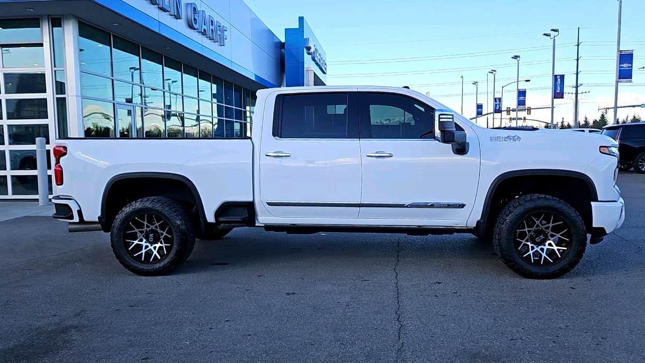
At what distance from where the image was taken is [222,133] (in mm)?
22116

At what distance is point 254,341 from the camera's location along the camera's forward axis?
3.65 m

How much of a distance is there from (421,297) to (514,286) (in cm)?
104

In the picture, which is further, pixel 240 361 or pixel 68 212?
pixel 68 212

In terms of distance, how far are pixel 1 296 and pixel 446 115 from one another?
4669 millimetres

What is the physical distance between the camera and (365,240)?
7092 mm

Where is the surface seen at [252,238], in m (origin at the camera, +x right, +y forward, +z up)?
(-1.06, 7.42, -0.86)

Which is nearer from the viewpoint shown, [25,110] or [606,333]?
[606,333]

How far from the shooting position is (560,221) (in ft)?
16.5

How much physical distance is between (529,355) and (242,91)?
919 inches

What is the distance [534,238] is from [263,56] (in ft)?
66.8

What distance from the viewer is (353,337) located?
369cm

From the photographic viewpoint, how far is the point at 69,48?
11.3 meters

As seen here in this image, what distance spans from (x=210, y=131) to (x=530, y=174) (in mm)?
16832

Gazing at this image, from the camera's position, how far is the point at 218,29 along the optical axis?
1728 cm

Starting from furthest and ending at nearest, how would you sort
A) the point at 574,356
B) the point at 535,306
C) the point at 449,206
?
the point at 449,206 → the point at 535,306 → the point at 574,356

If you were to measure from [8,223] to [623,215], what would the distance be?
9589mm

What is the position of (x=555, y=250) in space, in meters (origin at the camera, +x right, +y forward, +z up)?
(2.40, 5.05, -0.71)

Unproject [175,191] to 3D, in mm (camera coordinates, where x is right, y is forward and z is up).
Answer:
(-1715, 5729, -114)

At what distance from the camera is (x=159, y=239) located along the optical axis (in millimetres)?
5477

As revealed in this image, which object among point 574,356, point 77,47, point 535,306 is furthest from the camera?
point 77,47

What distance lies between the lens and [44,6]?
10.4m

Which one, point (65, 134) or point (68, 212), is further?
point (65, 134)
